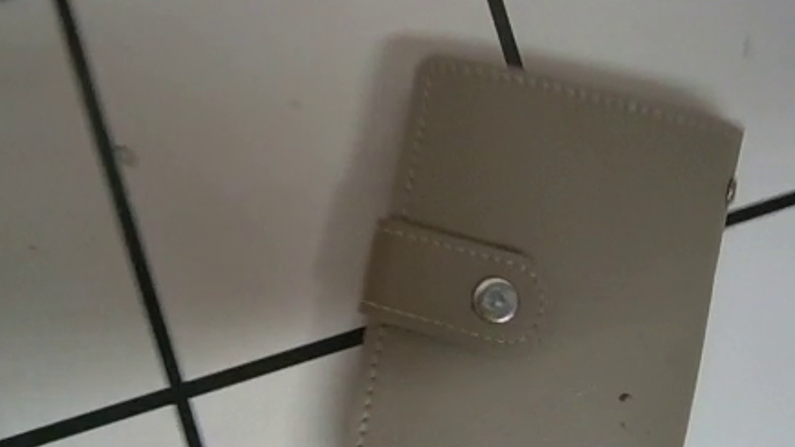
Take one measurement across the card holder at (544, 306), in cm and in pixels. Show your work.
True size ≈ 7.9 cm
Edges: (362, 279), (701, 342)
Size in the image = √((701 - 362)² + (342 - 279)²) = 345 px
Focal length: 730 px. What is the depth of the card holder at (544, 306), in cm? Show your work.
Distance from the camera = focal length × true size / size in the image = 730 × 7.9 / 345 = 16.7 cm
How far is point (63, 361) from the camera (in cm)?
16.3
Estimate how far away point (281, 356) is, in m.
0.169
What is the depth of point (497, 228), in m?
0.159
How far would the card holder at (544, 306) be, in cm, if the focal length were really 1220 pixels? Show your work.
Distance from the camera = focal length × true size / size in the image = 1220 × 7.9 / 345 = 27.9 cm
